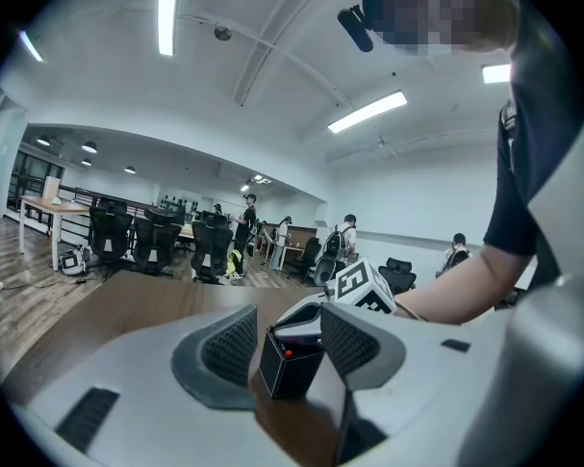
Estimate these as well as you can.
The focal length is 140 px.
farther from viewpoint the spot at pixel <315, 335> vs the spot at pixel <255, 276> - The spot at pixel <255, 276>.
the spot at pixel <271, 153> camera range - 9 feet.
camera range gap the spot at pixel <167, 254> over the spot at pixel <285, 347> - 4 feet.
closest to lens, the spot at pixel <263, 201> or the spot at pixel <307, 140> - The spot at pixel <307, 140>.
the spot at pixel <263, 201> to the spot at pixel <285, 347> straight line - 19 feet.
